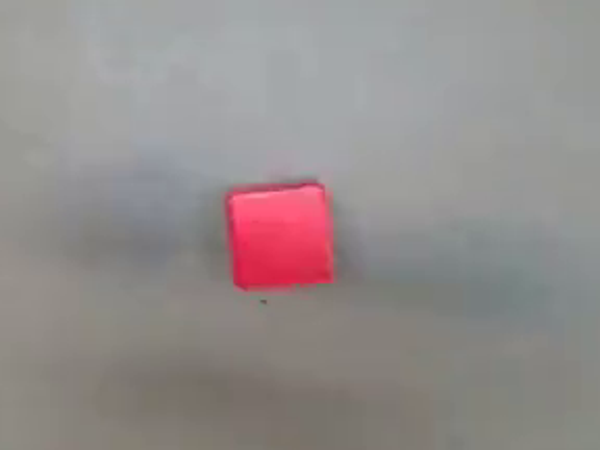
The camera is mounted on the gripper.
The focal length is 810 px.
Input: How far does the camera sit from pixel [321, 19]? (in centimeters) No need to be exact. Just the number.
Output: 50
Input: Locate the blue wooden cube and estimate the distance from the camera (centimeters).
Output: Not found
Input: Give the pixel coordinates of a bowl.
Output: Bowl not visible
